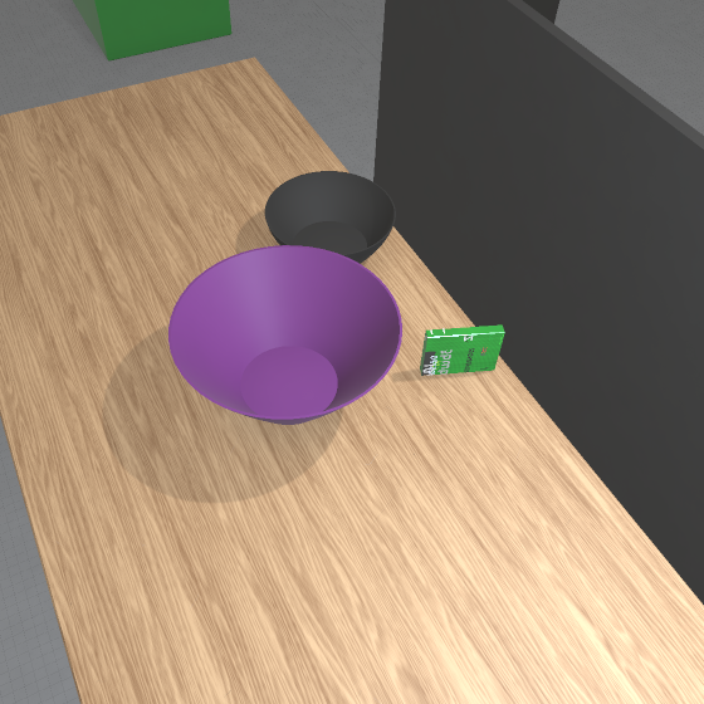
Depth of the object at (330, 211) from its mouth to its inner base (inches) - 2.3 inches
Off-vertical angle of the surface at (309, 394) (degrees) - 90 degrees
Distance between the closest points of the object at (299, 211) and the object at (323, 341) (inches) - 2.1 inches
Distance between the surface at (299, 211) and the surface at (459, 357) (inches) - 12.9 inches
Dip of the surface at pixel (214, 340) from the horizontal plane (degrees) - 57 degrees
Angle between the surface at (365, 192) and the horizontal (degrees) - 66 degrees
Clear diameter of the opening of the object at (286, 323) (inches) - 9.4 inches
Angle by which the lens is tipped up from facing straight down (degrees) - 40 degrees
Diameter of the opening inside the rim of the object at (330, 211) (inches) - 6.5 inches
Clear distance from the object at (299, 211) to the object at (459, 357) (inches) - 5.9 inches
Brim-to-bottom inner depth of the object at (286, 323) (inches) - 4.0 inches
